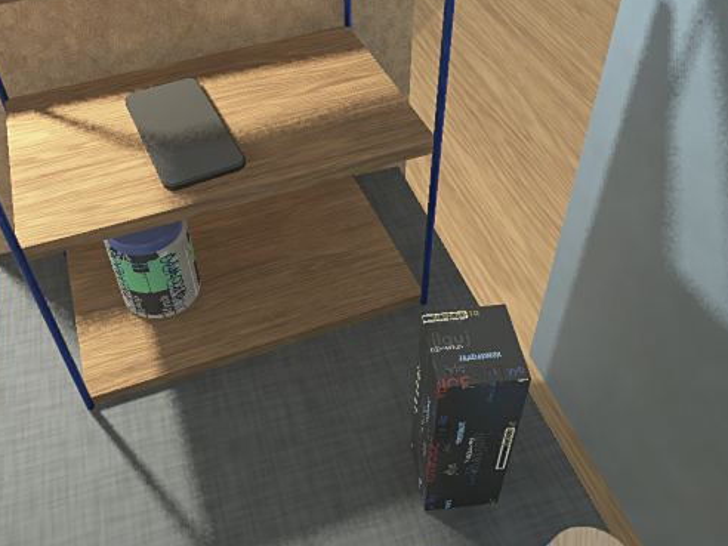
Input: Report the depth value at point column 286, row 264.
1: 0.455 m
2: 0.878 m
Output: 2
Input: How far away from the viewer does the phone @ column 184, row 133 sit?
1: 0.375 m
2: 2.207 m
3: 1.223 m
4: 0.678 m
Output: 4
Input: please estimate depth for point column 125, row 376
1: 0.770 m
2: 1.099 m
Output: 1
Input: Tell me the distance between the jar @ column 156, row 270 and the phone @ column 184, row 133.
1: 0.159 m
2: 0.033 m
3: 0.072 m
Output: 1
